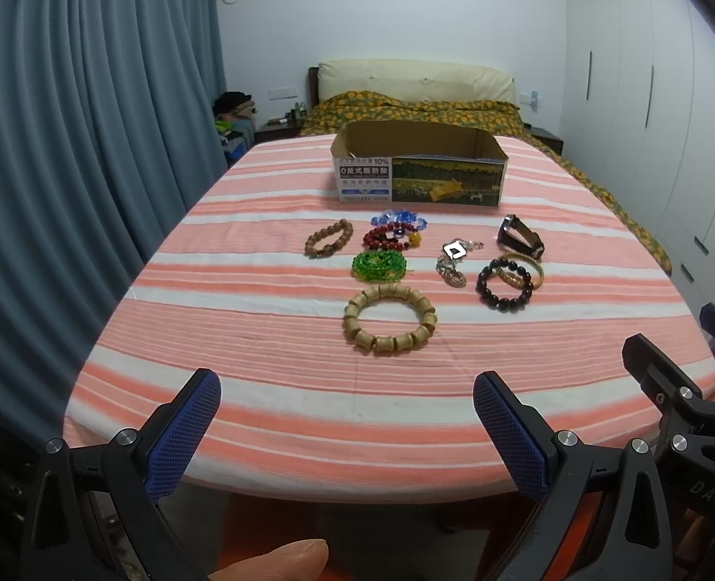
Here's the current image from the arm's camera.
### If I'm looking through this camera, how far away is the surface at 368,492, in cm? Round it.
Its depth is about 18 cm.

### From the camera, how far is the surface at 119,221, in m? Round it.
1.10 m or so.

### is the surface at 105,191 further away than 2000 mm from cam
No

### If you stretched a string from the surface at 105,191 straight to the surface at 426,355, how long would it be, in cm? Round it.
My estimate is 149 cm.

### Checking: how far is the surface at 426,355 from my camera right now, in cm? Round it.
It's 27 cm away.

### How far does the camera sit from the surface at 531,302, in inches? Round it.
That's 12 in.

